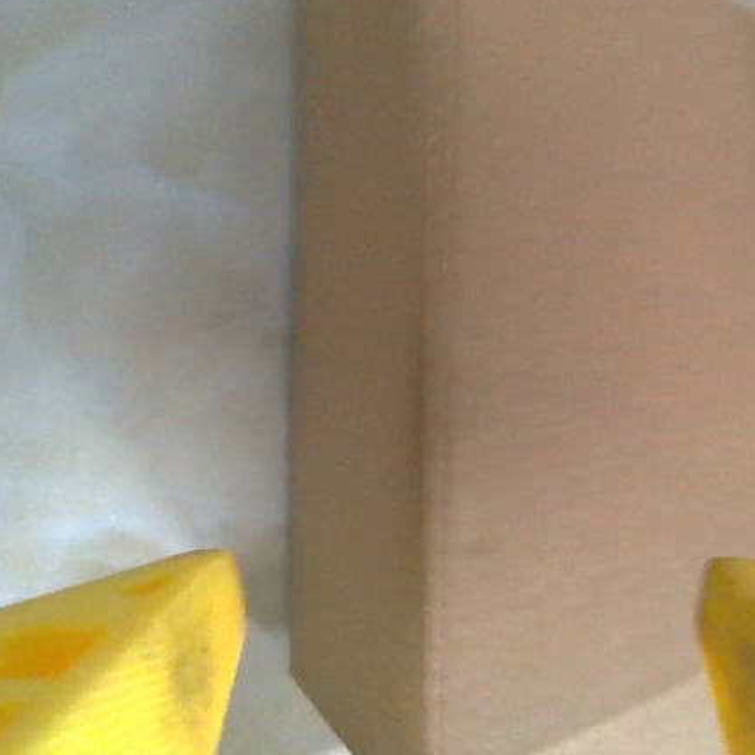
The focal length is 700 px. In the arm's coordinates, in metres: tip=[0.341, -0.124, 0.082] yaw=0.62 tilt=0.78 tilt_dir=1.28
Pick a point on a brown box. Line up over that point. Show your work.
Brown box: pixel (585, 174)
Where the gripper would land: (302, 509)
Gap right in the image ≈ 0.039 m
Gap up in the image ≈ 0.063 m
Image right, in the arm's axes = (cos(yaw), sin(yaw)) = (cos(0.62), sin(0.62)) = (0.814, 0.581)
Image up, in the arm's axes = (-sin(yaw), cos(yaw)) = (-0.581, 0.814)
Move = gap right · image right + gap up · image up = 0.039 · (0.814, 0.581) + 0.063 · (-0.581, 0.814) = (-0.005, 0.074) m
Target = tip + move = (0.341, -0.124) + (-0.005, 0.074) = (0.336, -0.050) m
Length of the move = √((-0.005)² + 0.074²) = 0.074 m
Lined up already (within 0.02 m)? 0.074 ≥ 0.02, so no
